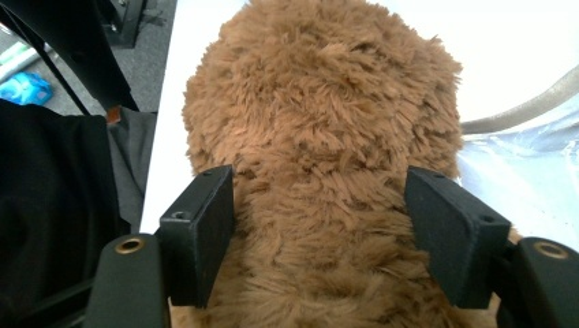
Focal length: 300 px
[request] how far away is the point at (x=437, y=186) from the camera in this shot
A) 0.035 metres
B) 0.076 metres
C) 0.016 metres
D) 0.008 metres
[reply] B
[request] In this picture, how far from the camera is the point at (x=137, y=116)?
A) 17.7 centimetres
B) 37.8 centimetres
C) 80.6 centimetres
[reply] B
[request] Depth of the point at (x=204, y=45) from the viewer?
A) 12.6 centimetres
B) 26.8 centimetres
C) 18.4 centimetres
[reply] B
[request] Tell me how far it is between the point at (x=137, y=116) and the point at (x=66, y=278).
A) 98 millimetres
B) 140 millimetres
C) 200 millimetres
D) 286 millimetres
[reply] C
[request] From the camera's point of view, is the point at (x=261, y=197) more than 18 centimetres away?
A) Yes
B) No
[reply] B
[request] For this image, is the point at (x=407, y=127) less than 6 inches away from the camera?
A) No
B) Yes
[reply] B
